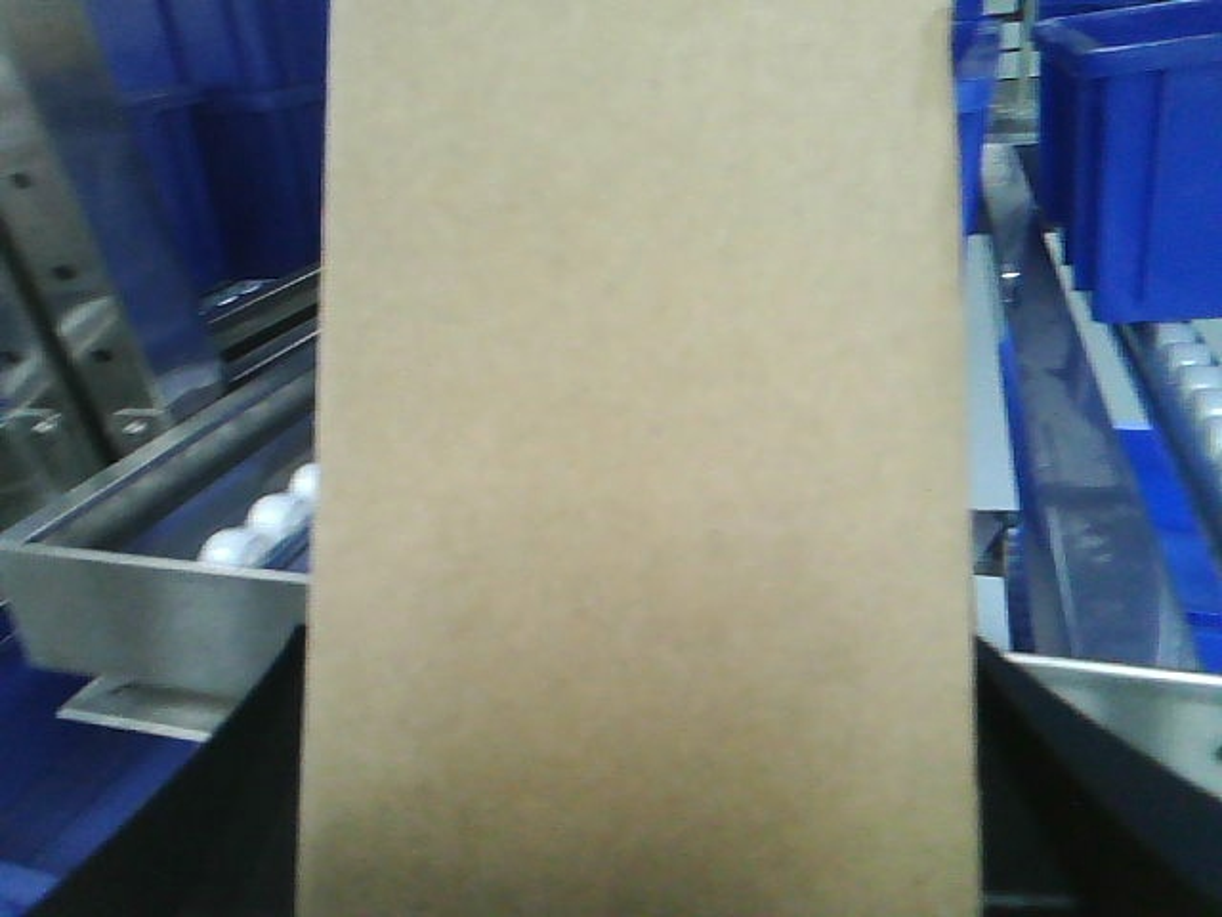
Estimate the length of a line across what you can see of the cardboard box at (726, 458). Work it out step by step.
Actual size ≈ 5.7 cm
Endpoints: (319, 458), (965, 458)
Size in the image = 965 − 319 = 646 px
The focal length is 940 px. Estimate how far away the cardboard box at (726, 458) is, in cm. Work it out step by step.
Depth = focal length × actual size ÷ size in the image = 940 × 5.7 ÷ 646 = 8.3 cm
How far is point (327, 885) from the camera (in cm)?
8.2
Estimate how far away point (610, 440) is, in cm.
8.3
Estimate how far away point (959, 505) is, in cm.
8.2
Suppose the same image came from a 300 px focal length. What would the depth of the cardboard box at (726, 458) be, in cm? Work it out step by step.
Depth = focal length × actual size ÷ size in the image = 300 × 5.7 ÷ 646 = 2.6 cm
